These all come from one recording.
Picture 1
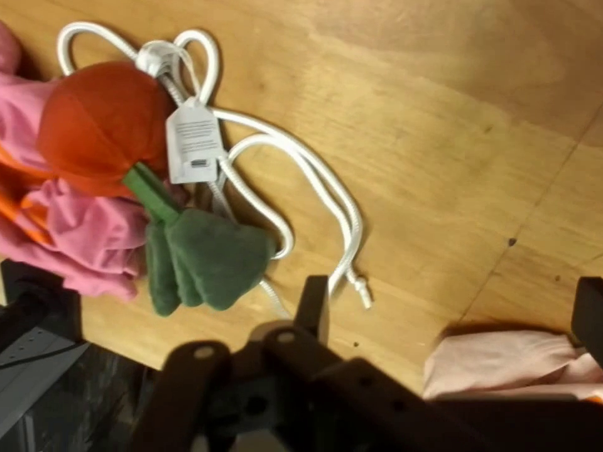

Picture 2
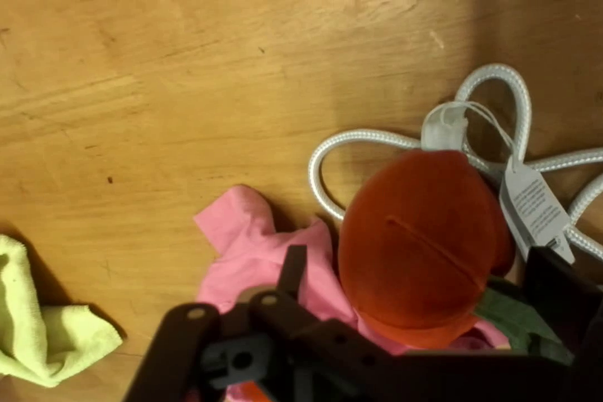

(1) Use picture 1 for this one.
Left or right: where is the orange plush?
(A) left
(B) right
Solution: A
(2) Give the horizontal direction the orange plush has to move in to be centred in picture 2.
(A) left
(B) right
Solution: A
